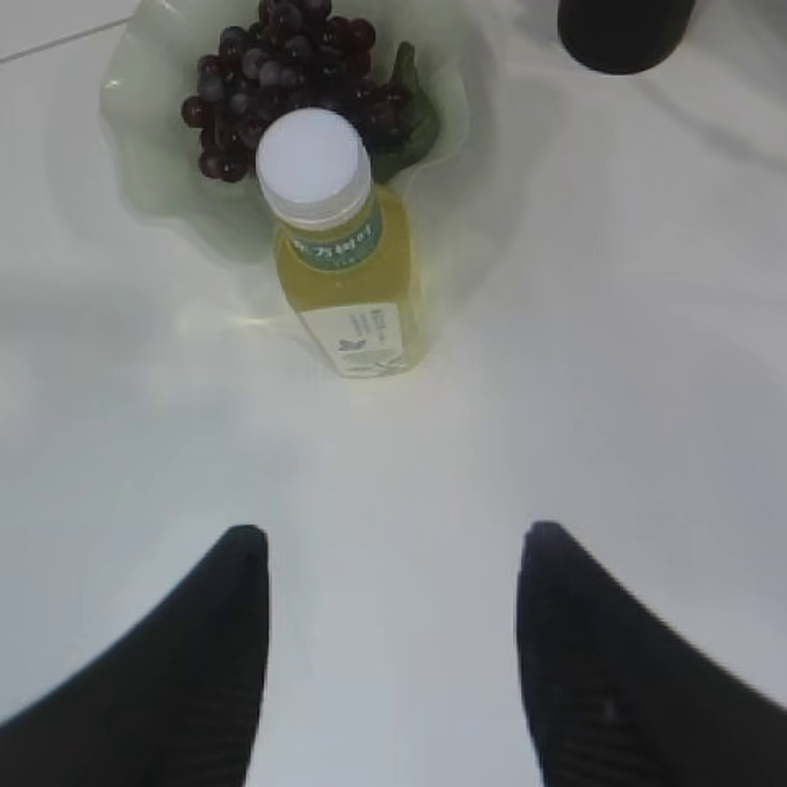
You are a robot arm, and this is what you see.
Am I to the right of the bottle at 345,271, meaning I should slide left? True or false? True.
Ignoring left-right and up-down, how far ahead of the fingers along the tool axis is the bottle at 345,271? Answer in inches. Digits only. 9.0
